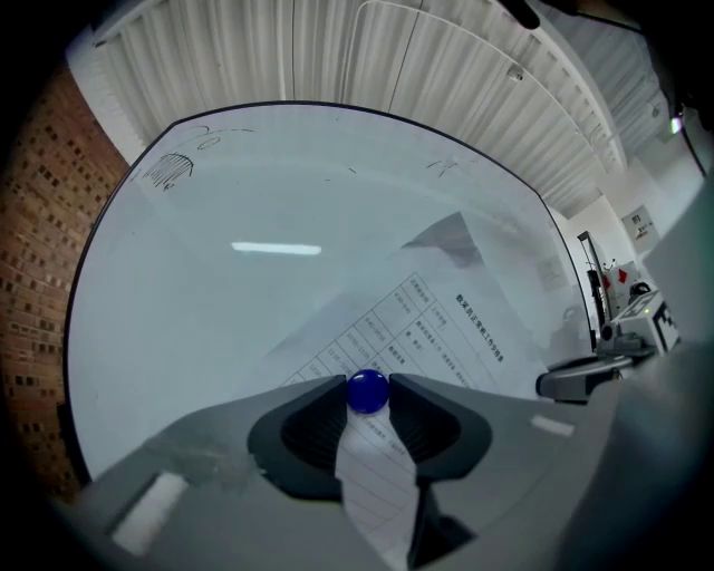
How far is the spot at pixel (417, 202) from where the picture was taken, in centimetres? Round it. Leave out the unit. 20
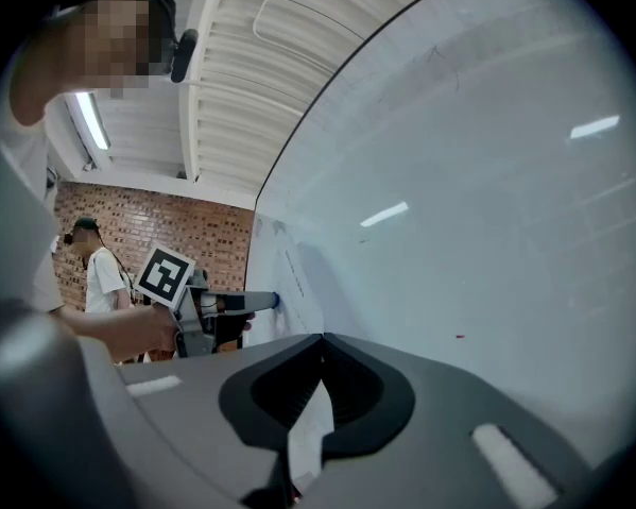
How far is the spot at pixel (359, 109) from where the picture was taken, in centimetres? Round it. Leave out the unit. 16
